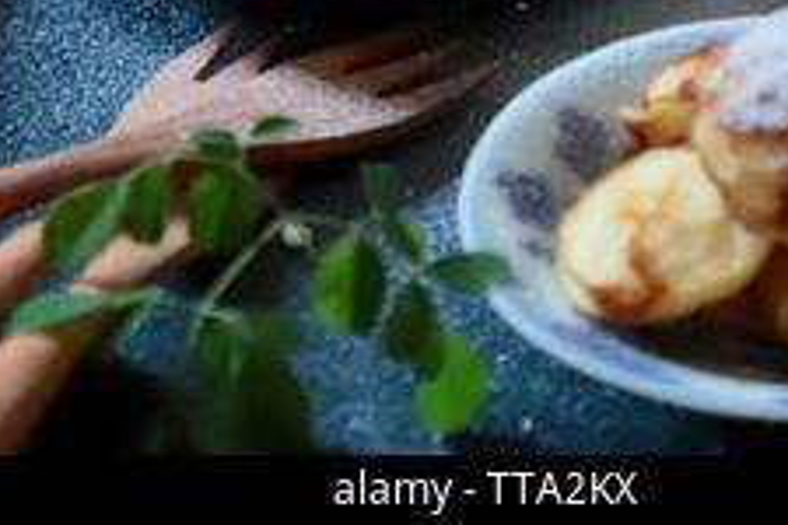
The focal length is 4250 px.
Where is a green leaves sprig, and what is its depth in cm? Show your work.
Location: (267, 341)
Endpoints: (47, 232), (485, 362)
Span in pixels = √((485 − 47)² + (362 − 232)²) = 457 px
True span ≈ 8.1 cm
Depth = focal length × true span / span in pixels = 4250 × 8.1 / 457 = 75.3 cm
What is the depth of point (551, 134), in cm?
79.4
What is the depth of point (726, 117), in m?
0.75
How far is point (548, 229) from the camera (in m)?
0.78
